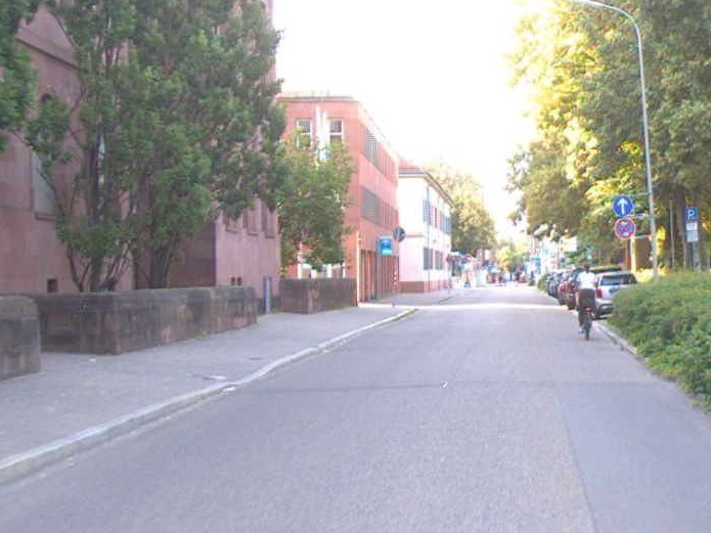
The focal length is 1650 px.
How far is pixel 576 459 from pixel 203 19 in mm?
23948

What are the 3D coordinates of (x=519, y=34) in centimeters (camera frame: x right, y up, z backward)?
(677, 920, -6829)

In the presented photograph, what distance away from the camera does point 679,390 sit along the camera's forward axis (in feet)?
70.1

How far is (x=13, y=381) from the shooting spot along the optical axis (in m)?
22.8

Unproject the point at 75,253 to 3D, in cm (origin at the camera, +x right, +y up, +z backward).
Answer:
(-535, 24, -3275)

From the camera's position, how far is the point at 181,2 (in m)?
36.3

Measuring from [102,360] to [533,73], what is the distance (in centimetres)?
4287

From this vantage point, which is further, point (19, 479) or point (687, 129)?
point (687, 129)

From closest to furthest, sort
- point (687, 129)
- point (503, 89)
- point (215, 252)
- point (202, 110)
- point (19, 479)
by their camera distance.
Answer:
1. point (19, 479)
2. point (202, 110)
3. point (215, 252)
4. point (687, 129)
5. point (503, 89)

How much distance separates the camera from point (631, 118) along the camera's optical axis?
5484 centimetres

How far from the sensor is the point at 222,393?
23.1 metres

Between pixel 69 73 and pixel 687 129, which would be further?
pixel 687 129

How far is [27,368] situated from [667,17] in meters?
14.0

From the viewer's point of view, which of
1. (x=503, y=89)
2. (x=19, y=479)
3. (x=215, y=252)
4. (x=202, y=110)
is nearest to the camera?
(x=19, y=479)

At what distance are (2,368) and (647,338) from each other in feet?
48.1

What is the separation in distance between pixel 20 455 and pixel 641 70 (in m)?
43.0

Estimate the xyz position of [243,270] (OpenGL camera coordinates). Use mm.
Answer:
(-3102, -108, -47220)

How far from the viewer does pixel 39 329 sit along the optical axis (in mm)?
24091

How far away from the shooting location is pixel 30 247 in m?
34.0

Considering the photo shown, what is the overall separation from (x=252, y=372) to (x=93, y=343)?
315 centimetres

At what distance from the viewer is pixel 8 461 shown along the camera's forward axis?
46.1 ft

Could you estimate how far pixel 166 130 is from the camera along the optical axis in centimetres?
3356

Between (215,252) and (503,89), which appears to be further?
(503,89)
